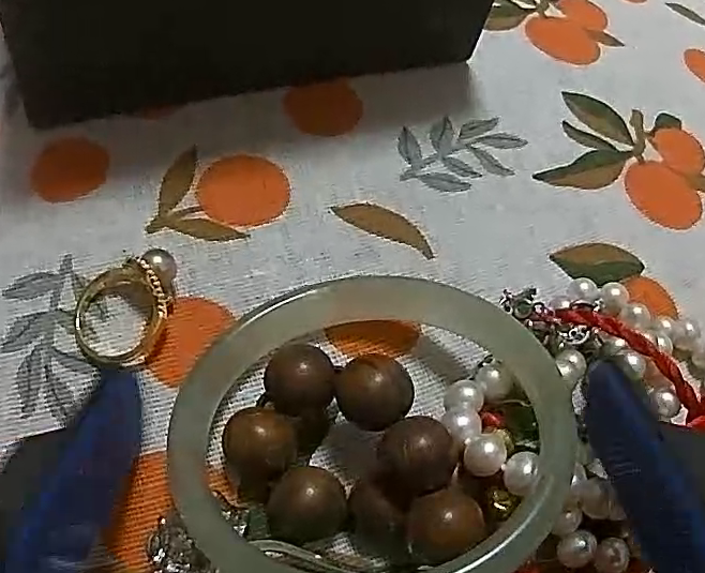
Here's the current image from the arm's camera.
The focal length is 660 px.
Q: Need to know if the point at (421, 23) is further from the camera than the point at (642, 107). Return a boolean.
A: False
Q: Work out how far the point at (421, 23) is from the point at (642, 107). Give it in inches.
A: 3.3 inches.
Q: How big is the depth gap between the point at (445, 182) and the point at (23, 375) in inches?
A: 1.6 inches.
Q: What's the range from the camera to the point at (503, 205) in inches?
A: 6.5 inches.
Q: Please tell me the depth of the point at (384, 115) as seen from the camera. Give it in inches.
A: 6.8 inches.
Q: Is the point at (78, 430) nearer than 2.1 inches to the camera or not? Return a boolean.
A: False
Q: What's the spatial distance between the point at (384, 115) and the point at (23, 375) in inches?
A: 4.4 inches.
